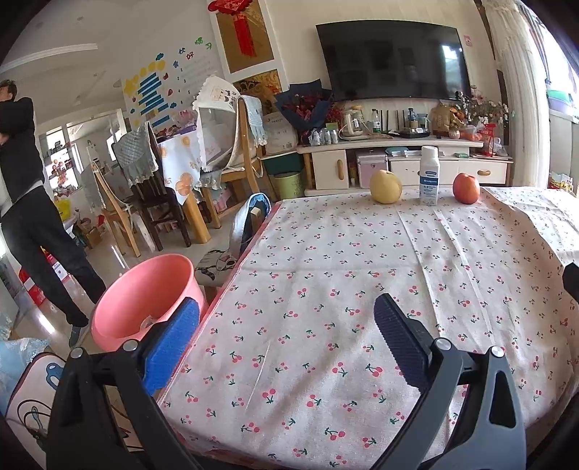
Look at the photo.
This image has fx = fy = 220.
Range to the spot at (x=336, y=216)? 19.0 inches
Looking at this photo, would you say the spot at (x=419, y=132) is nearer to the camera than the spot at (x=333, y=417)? nope
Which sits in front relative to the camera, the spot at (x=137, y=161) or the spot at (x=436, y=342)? the spot at (x=436, y=342)
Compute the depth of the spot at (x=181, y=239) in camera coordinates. 66.0 inches
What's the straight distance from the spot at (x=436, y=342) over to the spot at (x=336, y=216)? 17.1 inches
